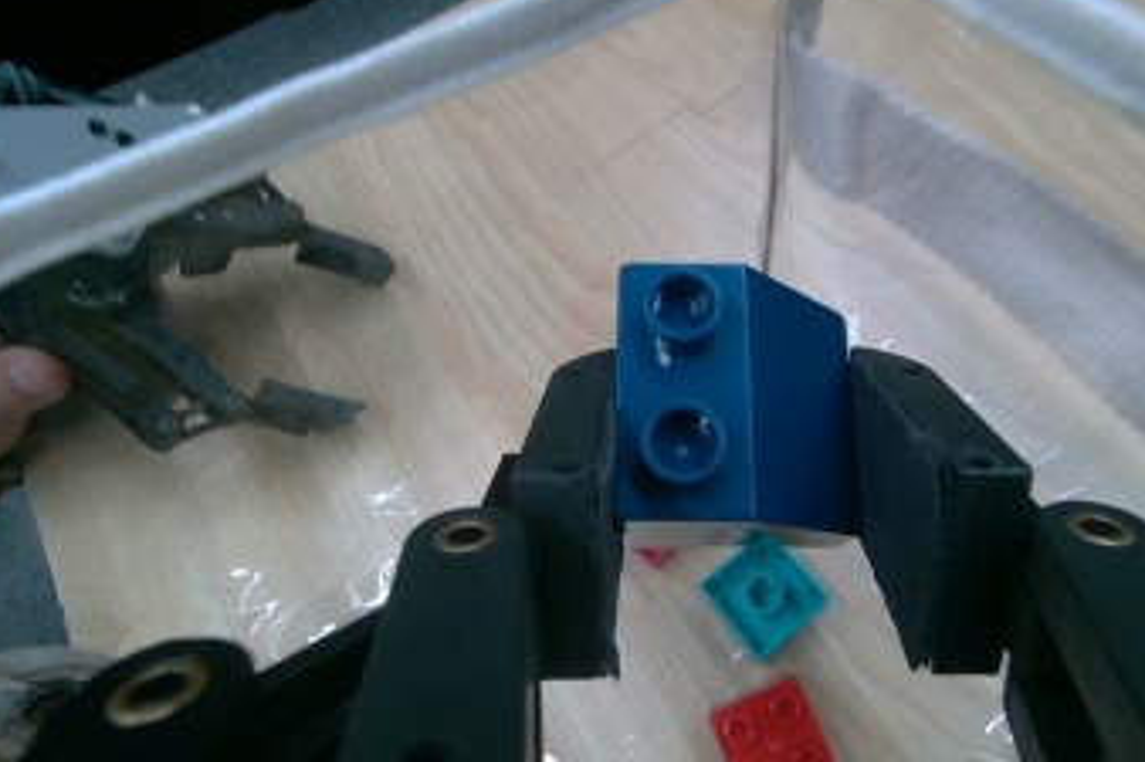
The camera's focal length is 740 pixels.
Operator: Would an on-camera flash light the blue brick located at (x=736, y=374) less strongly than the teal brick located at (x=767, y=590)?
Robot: no
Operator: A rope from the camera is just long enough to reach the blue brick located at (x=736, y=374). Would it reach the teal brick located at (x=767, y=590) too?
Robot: no
